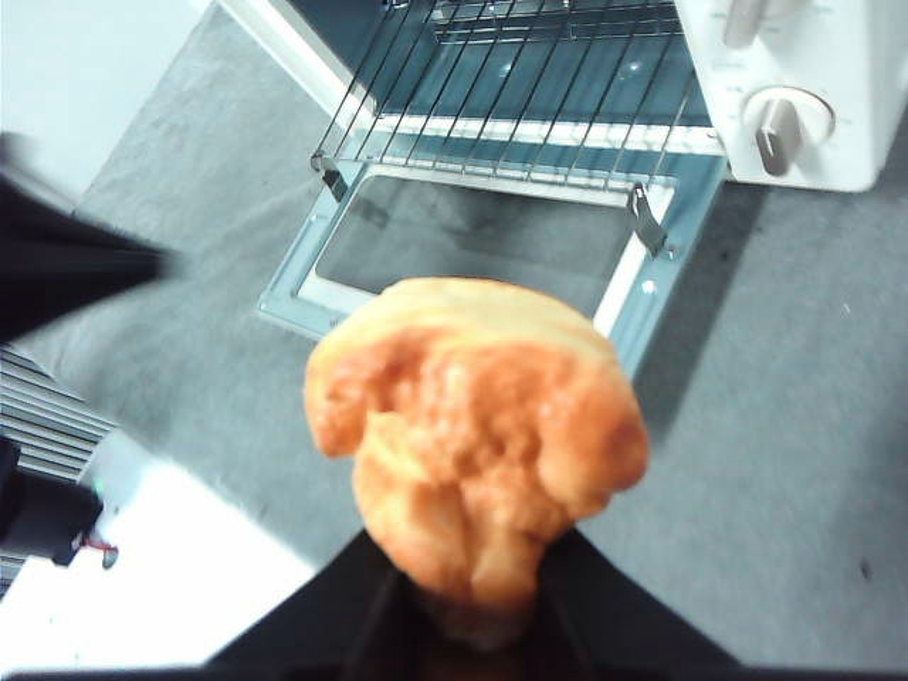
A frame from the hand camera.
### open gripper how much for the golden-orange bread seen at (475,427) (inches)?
That'd be about 1.6 inches.

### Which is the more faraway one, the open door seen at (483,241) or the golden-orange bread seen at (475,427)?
Probably the open door.

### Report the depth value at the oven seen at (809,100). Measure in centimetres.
25.9 centimetres or so.

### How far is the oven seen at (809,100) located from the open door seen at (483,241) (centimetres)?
Best guess: 22.6 centimetres.

